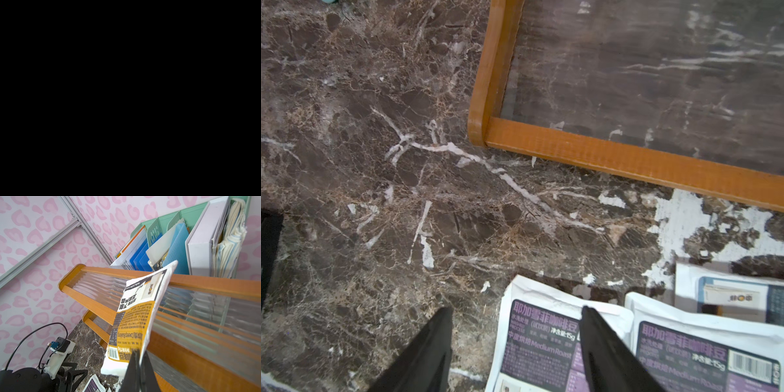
- the spot at column 166, row 218 depth: 374 mm.
- the spot at column 210, row 243 camera distance: 192 mm.
- the spot at column 143, row 237 distance to camera: 436 mm.
- range the spot at column 210, row 243 to the spot at column 93, row 326: 391 mm.
- range to the spot at column 30, row 348: 647 mm.
